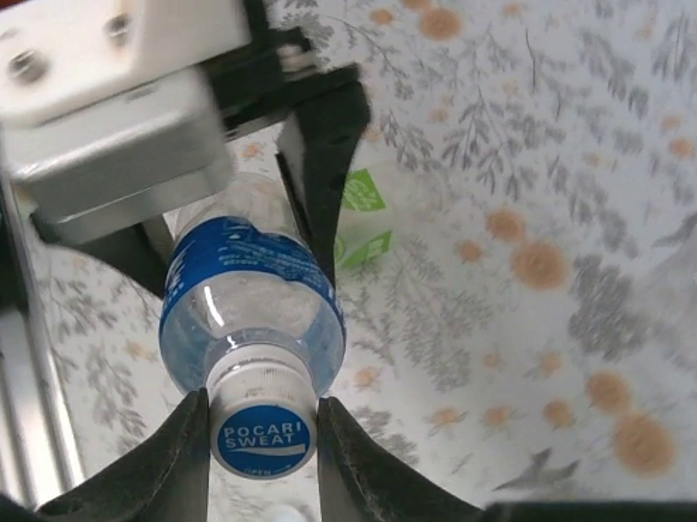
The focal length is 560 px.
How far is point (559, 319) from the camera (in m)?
0.412
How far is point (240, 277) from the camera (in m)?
0.172
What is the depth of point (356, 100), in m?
0.159
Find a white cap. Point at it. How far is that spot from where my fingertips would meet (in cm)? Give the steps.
Where the fingertips would meet: pixel (267, 406), depth ≈ 14.9 cm
White cap: pixel (263, 397), depth ≈ 14.0 cm
Forward = object depth - fingertip depth = 14.0 - 14.9 = -0.9 cm
Right of the fingertips ≈ -0.1 cm
Down from the fingertips ≈ -0.4 cm
Straight-line distance = sqrt(forward^2 + right^2 + down^2) = sqrt((-0.9)^2 + (-0.1)^2 + (-0.4)^2) = 1.0 cm
